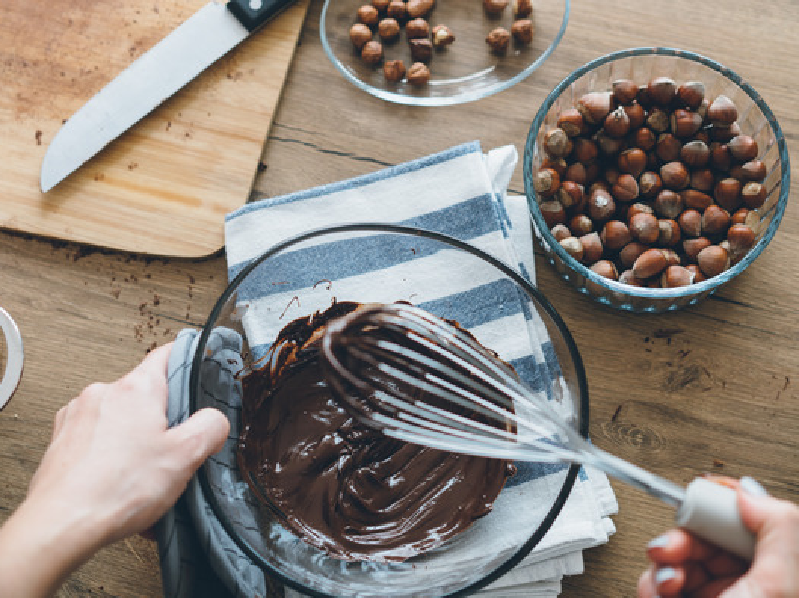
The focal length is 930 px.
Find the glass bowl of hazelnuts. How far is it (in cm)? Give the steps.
Location: (656, 177)
Edge pixels: (544, 249), (768, 107)
Size in pixels = √((768 − 544)² + (249 − 107)²) = 265 px
True size ≈ 15.0 cm
Distance from the camera = focal length × true size / size in pixels = 930 × 15.0 / 265 = 52.6 cm
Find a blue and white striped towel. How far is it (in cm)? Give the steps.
Location: (438, 284)
Edge pixels: (348, 180), (556, 597)
Size in pixels = √((556 − 348)² + (597 − 180)²) = 466 px
True size ≈ 26.0 cm
Distance from the camera = focal length × true size / size in pixels = 930 × 26.0 / 466 = 51.9 cm
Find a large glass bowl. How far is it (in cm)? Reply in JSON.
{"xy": [473, 310], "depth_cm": 51.5}
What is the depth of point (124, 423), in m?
0.438
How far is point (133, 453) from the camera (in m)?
0.428
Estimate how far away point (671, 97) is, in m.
0.526
